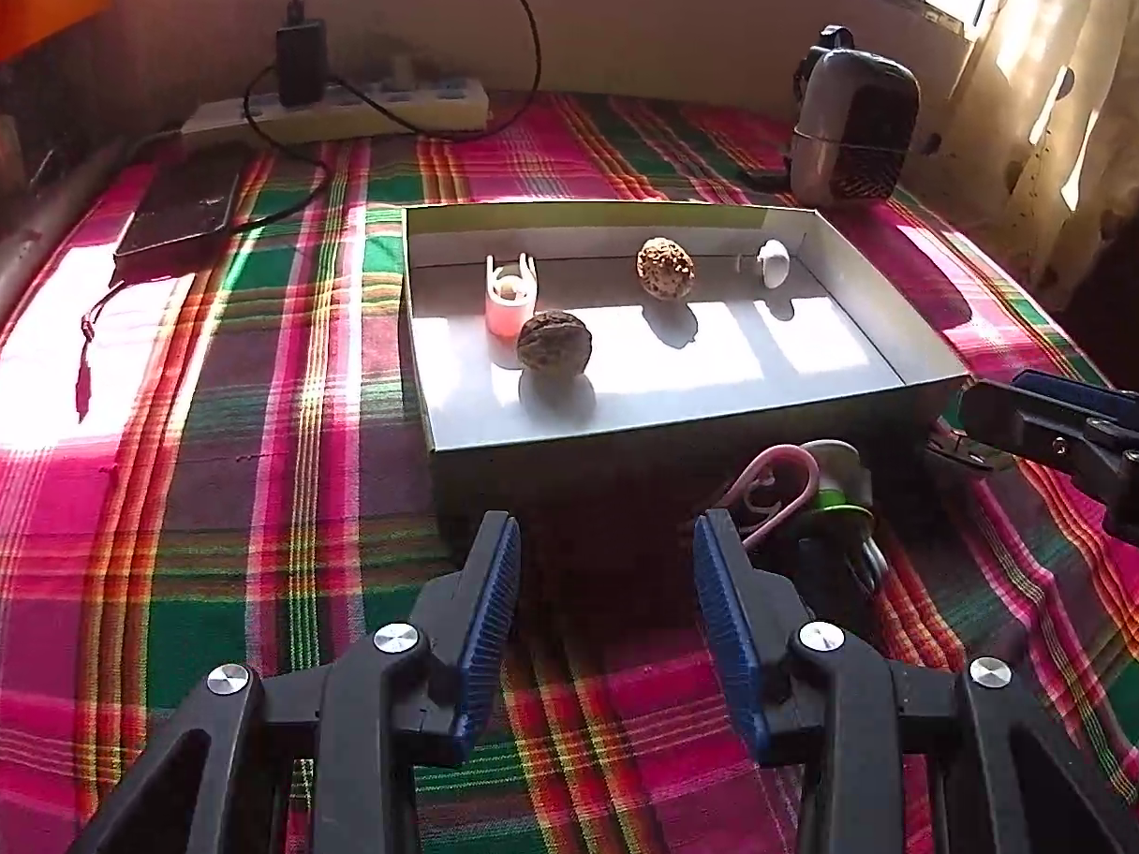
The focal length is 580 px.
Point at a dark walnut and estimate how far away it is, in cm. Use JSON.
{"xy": [554, 343], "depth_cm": 22.3}
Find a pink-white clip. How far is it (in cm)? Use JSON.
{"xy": [512, 284], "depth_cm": 25.4}
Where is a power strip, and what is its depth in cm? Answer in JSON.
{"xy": [451, 102], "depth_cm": 40.7}
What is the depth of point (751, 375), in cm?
26.1
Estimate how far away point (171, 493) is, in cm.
16.4
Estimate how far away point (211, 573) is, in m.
0.148
